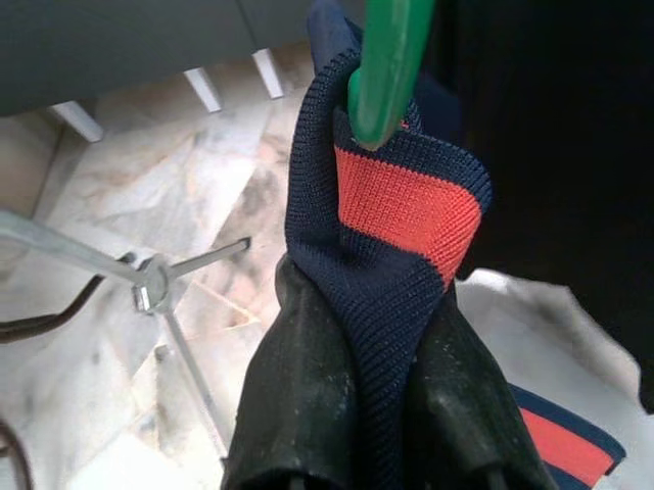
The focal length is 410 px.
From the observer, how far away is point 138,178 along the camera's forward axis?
1099 mm

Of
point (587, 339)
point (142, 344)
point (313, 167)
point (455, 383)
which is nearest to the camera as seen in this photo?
point (455, 383)

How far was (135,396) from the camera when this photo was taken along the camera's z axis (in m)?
0.824

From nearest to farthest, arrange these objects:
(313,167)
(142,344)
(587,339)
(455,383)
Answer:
(455,383), (313,167), (587,339), (142,344)

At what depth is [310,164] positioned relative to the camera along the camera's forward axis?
84 millimetres

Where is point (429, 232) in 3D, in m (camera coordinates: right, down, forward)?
(0.016, -0.002, 0.069)

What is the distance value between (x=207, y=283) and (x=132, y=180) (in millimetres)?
426

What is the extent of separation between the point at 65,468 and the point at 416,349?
3.303 feet

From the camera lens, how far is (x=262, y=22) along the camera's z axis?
852 mm

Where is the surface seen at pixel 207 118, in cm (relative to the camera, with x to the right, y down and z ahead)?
(-35.0, -35.8, 114.4)

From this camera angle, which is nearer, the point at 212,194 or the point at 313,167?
the point at 313,167

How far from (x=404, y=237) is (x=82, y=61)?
1085 millimetres

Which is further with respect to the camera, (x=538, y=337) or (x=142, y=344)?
(x=142, y=344)

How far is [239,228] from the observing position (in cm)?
94.7

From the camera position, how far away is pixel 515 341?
70.6 cm

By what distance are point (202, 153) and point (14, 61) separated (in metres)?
0.436

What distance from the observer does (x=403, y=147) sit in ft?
0.220

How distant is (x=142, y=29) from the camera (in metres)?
0.846

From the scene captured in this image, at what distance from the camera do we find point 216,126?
1.123 metres

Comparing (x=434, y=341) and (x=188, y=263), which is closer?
(x=434, y=341)

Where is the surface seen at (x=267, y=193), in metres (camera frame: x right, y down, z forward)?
(-0.155, -0.126, 0.975)

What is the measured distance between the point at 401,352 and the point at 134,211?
112.0cm

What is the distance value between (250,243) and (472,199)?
2.881 feet
